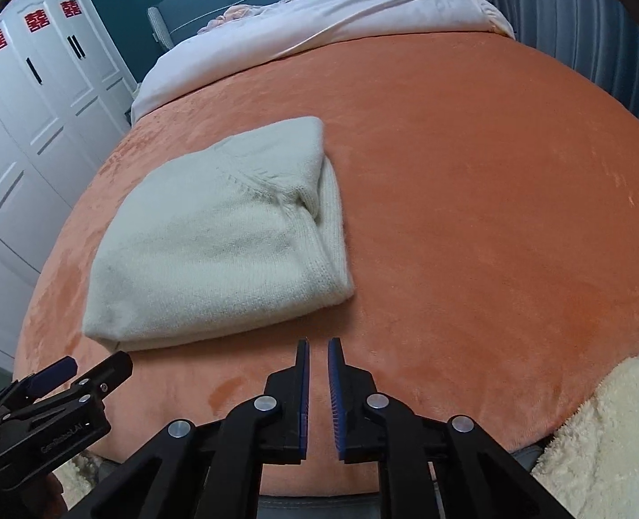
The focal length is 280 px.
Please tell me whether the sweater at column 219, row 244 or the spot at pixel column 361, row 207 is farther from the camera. the spot at pixel column 361, row 207
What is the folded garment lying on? It is lying on a bed with an orange cover.
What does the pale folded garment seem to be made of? It seems to be made of soft knitted yarn.
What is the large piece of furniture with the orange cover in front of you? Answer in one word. Bed
